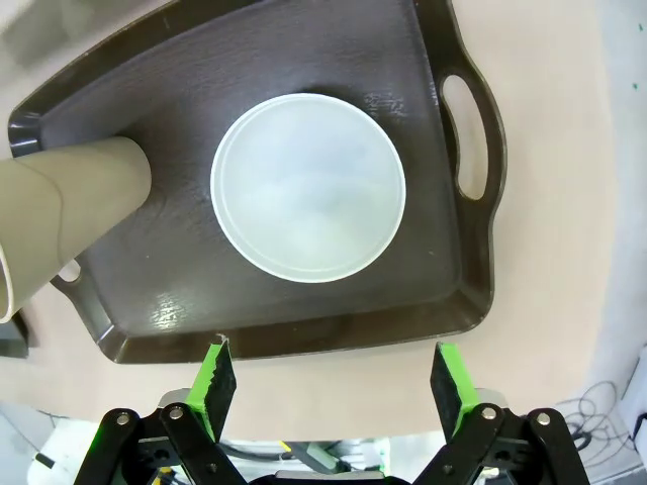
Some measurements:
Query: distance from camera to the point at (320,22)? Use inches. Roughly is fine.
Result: About 8 in
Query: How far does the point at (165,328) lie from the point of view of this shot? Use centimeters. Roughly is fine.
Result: About 34 cm
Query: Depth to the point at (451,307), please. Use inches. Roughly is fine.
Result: About 11 in
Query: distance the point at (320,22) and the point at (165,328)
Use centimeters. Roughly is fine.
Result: About 31 cm
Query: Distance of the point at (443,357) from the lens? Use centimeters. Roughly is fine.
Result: About 12 cm
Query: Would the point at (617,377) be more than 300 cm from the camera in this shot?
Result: No
